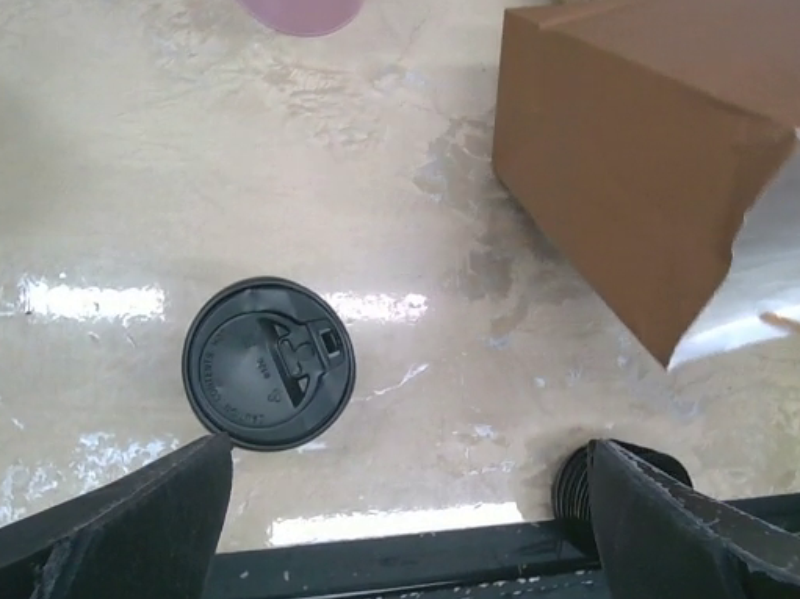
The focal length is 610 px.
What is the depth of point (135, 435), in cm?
39.5
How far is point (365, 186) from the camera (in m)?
0.453
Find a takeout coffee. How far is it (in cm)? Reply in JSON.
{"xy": [270, 365], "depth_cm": 31.0}
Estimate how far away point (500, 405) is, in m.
0.472
